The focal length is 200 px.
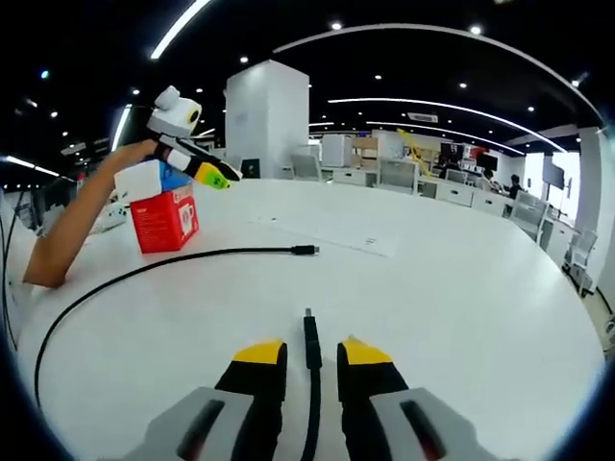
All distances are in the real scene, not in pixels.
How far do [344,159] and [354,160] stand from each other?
477 mm

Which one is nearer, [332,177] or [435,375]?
[435,375]

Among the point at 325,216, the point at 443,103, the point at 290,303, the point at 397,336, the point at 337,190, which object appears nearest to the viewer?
the point at 397,336

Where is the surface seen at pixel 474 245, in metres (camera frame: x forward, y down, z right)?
(0.299, 0.006, 0.318)

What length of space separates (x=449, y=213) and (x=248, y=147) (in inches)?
114.29

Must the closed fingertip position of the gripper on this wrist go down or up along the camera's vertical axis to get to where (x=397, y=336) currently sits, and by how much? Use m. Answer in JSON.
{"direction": "down", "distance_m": 0.020}

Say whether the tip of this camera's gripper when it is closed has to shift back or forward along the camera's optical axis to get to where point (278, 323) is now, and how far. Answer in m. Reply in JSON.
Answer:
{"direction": "forward", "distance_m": 0.028}

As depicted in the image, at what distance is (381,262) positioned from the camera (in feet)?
0.814

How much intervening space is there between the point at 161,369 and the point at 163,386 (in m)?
0.016

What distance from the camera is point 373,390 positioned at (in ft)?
0.188

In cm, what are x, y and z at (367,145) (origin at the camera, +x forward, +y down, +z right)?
(268.3, -143.4, 85.3)

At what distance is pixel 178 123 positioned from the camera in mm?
208

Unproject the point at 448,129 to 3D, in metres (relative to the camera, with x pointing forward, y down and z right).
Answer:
(4.418, -3.460, 4.226)

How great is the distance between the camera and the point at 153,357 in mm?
103

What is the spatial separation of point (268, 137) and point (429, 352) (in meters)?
2.887

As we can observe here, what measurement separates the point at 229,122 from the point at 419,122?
17.191 ft

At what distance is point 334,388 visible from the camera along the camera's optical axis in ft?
0.336

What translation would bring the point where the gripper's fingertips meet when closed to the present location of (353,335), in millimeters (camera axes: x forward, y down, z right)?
(16, 17, 22)

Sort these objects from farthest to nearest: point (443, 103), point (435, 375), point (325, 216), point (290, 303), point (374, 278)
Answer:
point (443, 103) → point (325, 216) → point (374, 278) → point (290, 303) → point (435, 375)

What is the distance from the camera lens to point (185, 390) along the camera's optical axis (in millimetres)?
88

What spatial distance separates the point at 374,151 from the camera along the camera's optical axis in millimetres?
2695

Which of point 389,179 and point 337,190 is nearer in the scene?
point 337,190

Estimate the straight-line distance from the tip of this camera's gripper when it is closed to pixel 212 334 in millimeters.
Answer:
92

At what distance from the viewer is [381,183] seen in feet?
6.603

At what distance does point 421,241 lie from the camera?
0.309 m

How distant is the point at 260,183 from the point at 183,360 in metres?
0.843

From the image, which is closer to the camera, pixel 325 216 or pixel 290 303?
pixel 290 303
